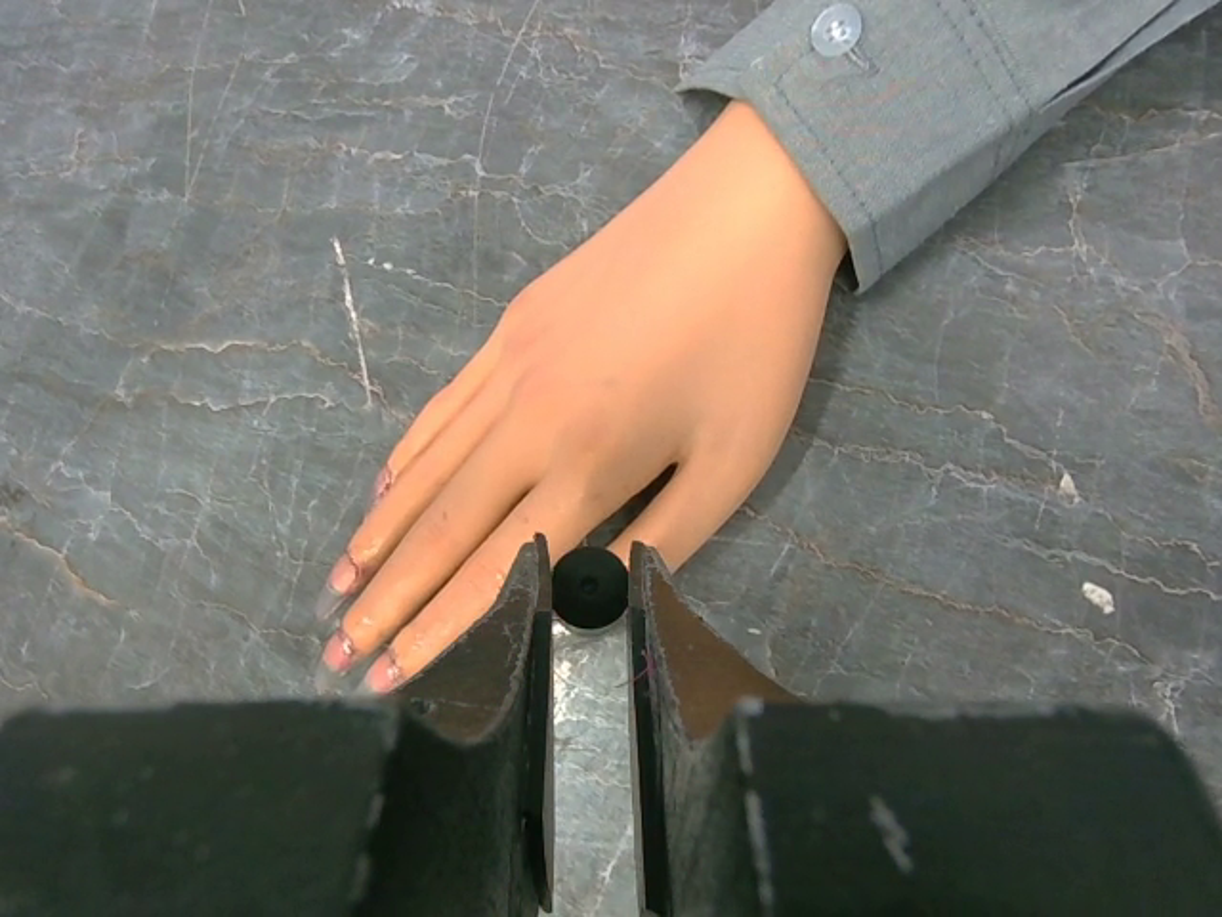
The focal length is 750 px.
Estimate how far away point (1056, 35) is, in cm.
16.5
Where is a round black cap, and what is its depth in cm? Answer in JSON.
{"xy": [587, 577], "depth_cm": 13.1}
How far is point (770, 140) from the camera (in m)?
0.179
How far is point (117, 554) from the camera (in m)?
0.259
